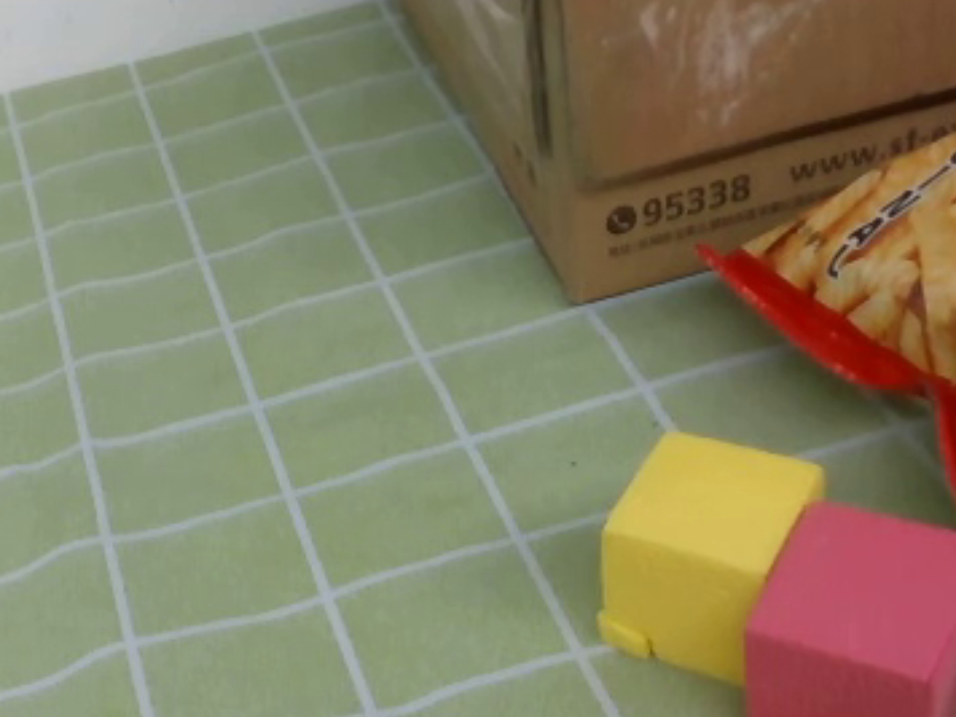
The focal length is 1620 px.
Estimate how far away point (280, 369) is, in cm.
46.1
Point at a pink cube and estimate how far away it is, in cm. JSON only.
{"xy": [860, 635], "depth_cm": 30.4}
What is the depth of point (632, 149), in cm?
41.8
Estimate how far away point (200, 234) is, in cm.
52.4
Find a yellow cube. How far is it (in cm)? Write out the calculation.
Pixel: (694, 535)
Edges: (653, 653), (740, 448)
Size in pixels = √((740 − 653)² + (653 − 448)²) = 223 px
Real size ≈ 4.8 cm
Depth = focal length × real size / size in pixels = 1620 × 4.8 / 223 = 34.9 cm
